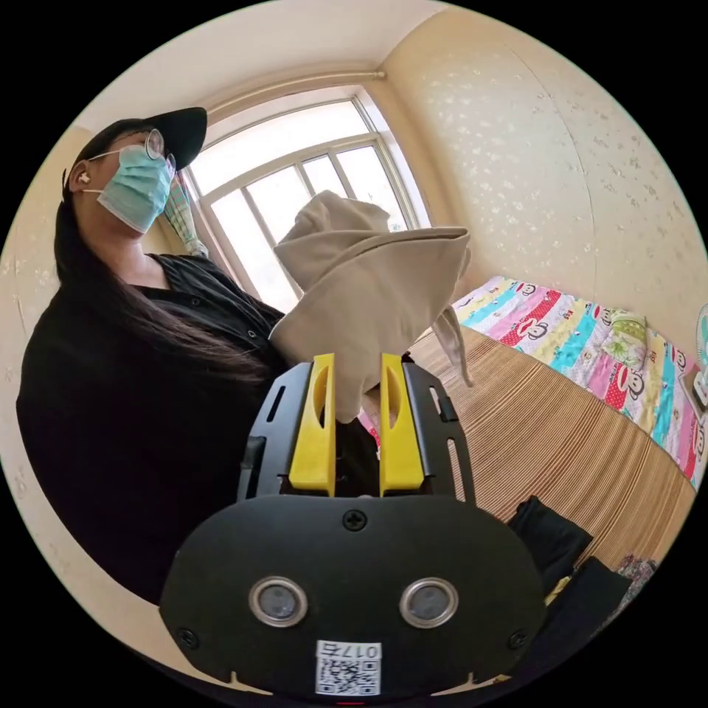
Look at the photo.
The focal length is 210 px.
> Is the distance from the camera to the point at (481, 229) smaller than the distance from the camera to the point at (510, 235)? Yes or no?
No.
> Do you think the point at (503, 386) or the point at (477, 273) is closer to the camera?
The point at (503, 386).
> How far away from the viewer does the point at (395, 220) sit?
1.79m.
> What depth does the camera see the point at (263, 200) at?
1.40m.
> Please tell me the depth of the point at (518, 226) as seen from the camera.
1.08m.
